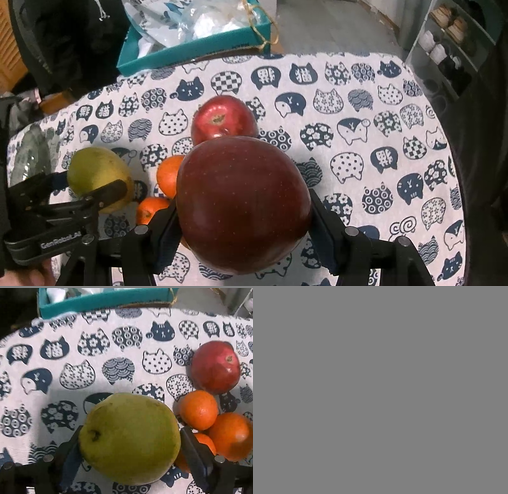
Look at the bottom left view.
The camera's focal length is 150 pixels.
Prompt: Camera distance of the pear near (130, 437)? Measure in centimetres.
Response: 7.9 cm from the camera.

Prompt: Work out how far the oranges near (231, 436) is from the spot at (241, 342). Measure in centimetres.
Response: Around 22.9 cm, point to point.

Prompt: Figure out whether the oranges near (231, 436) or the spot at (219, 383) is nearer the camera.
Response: It's the oranges near (231, 436).

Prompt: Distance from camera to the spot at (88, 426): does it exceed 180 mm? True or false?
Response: False.

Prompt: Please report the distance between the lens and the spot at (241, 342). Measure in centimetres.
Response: 23.8 cm.

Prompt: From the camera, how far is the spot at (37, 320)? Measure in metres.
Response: 0.273 m, roughly.

